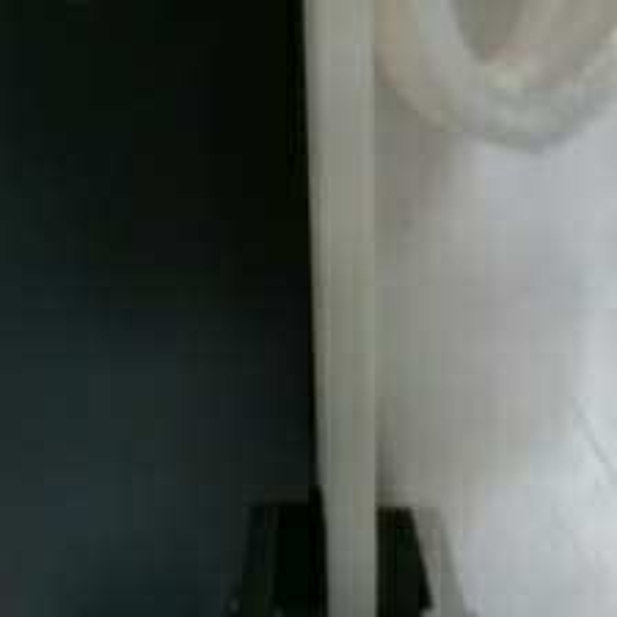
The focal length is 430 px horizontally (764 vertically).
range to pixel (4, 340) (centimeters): 10.6
